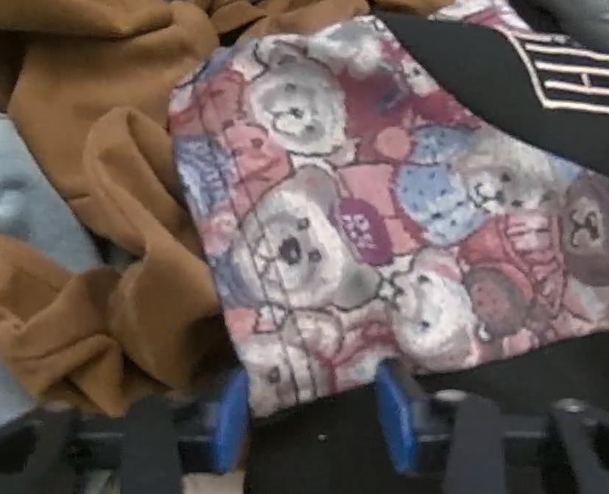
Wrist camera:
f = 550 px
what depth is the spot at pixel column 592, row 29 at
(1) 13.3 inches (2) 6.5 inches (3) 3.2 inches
1
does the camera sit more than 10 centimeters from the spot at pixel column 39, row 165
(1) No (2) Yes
2
